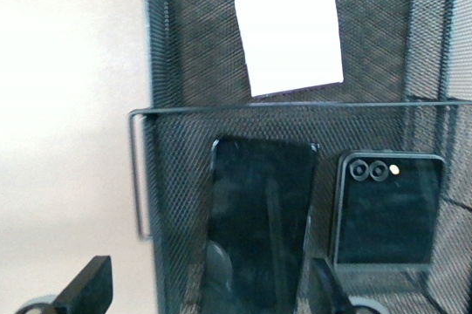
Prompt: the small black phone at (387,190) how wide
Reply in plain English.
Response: The small black phone at (387,190) measures 7.2 centimetres across.

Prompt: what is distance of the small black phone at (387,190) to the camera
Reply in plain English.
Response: Relative to the camera, the small black phone at (387,190) sits at a depth of 22.8 centimetres.

